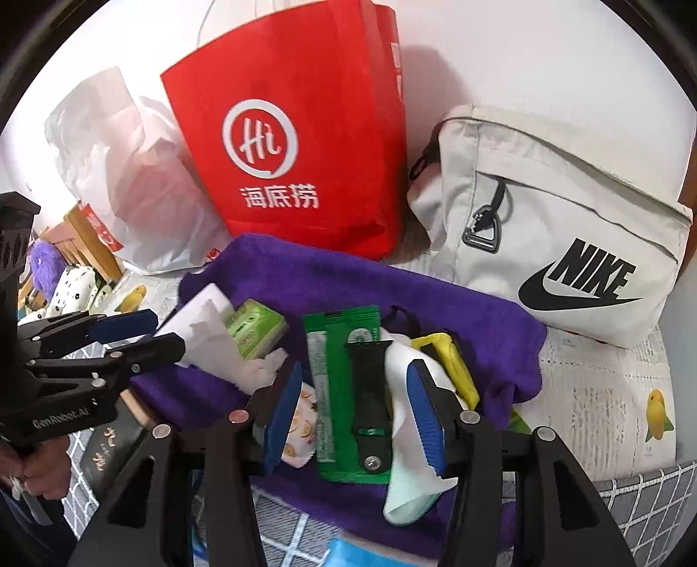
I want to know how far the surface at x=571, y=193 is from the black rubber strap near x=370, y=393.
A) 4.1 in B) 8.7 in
B)
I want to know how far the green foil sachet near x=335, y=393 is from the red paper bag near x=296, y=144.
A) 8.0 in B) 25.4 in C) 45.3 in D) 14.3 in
A)
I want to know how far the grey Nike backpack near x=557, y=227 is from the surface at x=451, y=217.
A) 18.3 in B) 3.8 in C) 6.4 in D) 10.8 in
B)
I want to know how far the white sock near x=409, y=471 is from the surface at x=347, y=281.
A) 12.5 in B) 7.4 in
B)
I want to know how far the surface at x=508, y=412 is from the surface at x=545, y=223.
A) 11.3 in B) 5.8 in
B)
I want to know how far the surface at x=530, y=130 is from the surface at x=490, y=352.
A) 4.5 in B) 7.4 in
B)
